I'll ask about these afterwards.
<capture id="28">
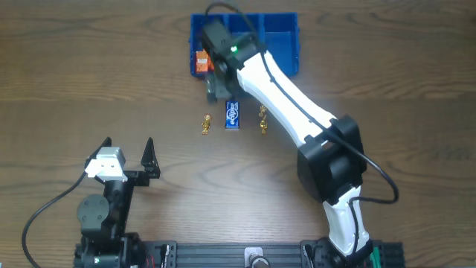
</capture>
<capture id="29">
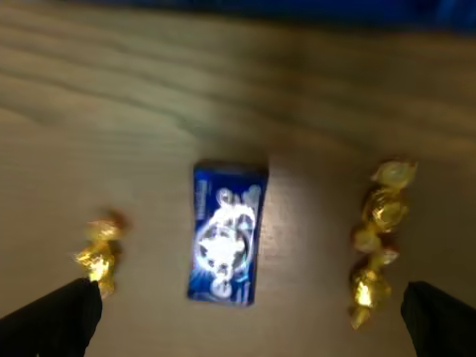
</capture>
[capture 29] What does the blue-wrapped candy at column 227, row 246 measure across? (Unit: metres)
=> 0.036 m
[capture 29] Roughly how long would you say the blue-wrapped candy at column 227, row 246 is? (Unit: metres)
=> 0.080 m
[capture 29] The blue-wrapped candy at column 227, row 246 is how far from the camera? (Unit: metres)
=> 0.174 m
